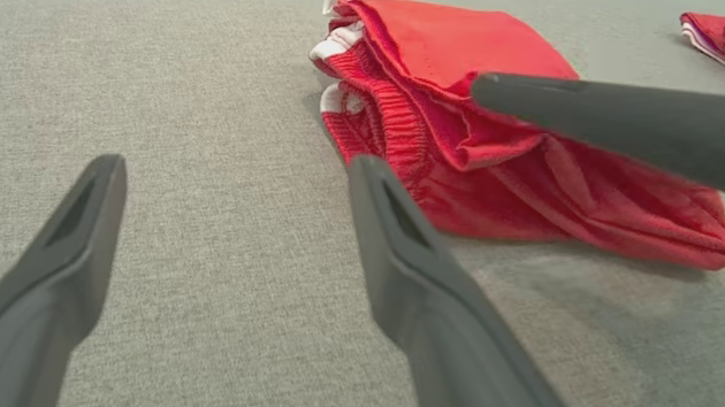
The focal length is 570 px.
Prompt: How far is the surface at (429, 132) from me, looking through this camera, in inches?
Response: 9.1

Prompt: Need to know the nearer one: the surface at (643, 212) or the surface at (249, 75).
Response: surface at (643, 212)

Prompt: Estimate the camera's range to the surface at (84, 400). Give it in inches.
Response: 6.8

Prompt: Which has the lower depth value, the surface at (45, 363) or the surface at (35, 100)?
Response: surface at (45, 363)

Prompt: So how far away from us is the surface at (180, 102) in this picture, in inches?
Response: 11.5

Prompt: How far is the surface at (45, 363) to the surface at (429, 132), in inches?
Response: 7.3

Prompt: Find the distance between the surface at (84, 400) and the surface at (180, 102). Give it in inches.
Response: 6.6

